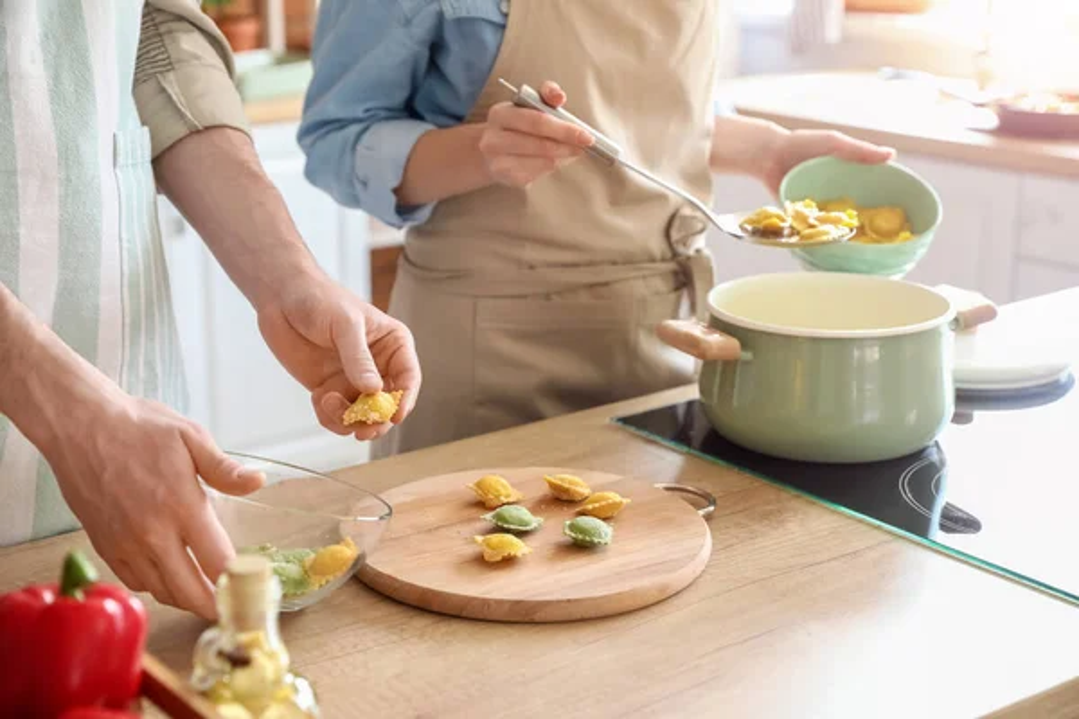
Prompt: Tell me how far into the scene the spot at pixel (497,254) sits, measured from the camera. (Unit: meters)
Response: 2.34 m.

Prompt: Say how much deeper the spot at pixel (664,175) sits than the green cooking pot near (828,363). (Unit: meters)
Response: Looks like 0.53 m.

Prompt: How far is the green cooking pot near (828,363) located from the wooden cutting board near (551,568)? (Unit: meters)
Response: roughly 0.34 m

Prompt: What's the as-the-crow-flies distance from the metal slotted spoon near (617,159) to the spot at pixel (497,254)? (Unit: meters)
Response: Somewhere around 0.29 m.

Prompt: Estimate how far from the lens the metal slotted spoon is. (Unit: meters)
Response: 2.08 m or so.

Prompt: Report the depth value at the wooden cutting board. (Unit: meters)
Response: I'd estimate 1.67 m.

Prompt: How far off is the spot at pixel (517,141) from the spot at pixel (664,175)? (Unit: meters)
Response: My estimate is 0.34 m.

